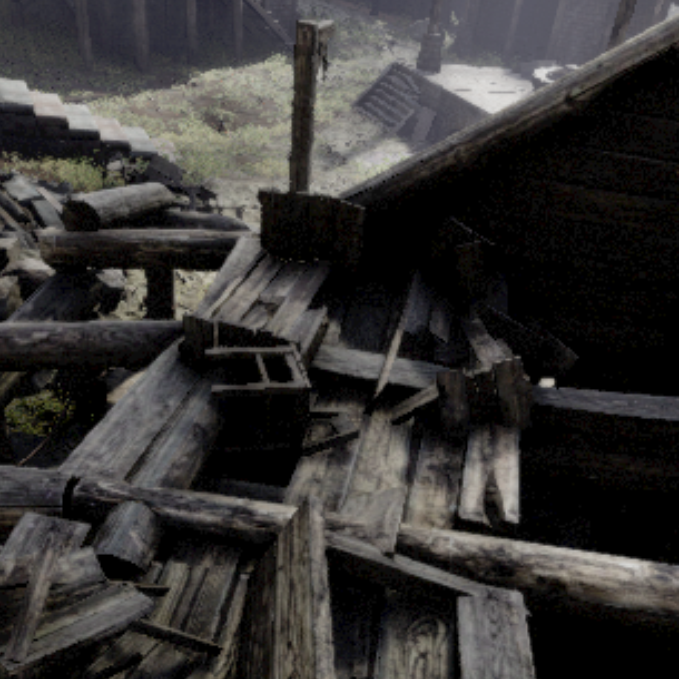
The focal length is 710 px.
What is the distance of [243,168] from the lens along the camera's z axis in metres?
21.5

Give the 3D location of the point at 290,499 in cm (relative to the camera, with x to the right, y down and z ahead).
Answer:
(-32, 108, 463)

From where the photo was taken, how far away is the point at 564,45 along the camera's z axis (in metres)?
40.9

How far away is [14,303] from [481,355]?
8.63 meters

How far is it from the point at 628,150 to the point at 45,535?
248 inches

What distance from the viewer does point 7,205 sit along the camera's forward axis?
49.7 ft

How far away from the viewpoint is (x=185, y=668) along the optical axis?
10.9 feet

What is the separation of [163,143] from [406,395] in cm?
1894

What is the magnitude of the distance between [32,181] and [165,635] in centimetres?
1535

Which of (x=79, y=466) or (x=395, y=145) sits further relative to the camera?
(x=395, y=145)

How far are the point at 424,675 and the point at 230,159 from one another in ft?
67.2

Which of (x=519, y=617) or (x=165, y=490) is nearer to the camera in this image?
(x=519, y=617)

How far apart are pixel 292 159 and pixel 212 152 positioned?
35.9 feet

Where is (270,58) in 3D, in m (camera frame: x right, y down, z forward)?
(-2.80, -11.54, 34.17)

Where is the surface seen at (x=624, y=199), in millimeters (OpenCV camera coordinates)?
(2919, -1361, 7510)

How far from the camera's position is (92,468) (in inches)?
174

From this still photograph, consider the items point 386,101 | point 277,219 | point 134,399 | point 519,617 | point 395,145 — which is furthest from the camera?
point 386,101

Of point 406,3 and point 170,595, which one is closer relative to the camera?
point 170,595

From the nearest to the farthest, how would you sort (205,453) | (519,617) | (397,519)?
1. (519,617)
2. (397,519)
3. (205,453)

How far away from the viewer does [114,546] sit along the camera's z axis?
152 inches

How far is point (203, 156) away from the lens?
2111 cm

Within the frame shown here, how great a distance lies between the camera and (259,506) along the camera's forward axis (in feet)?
13.9

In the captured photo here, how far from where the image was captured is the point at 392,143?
85.0ft
